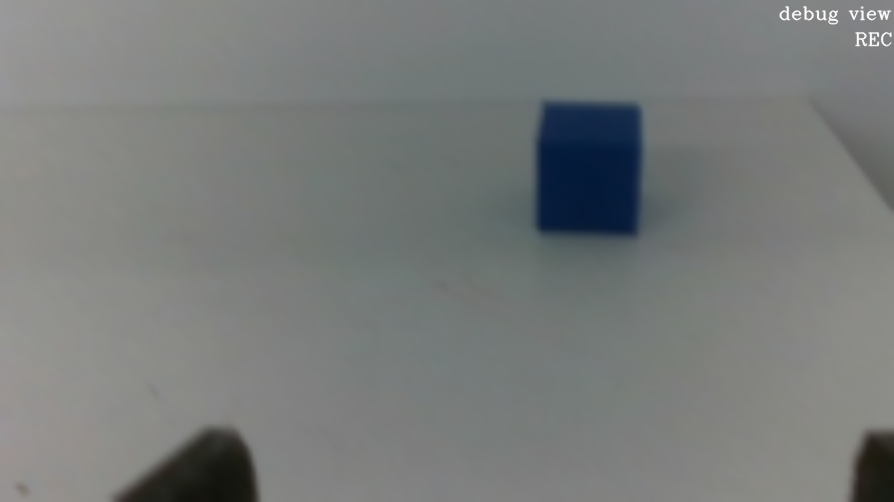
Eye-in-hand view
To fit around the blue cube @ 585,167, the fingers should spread 2.0 inches.
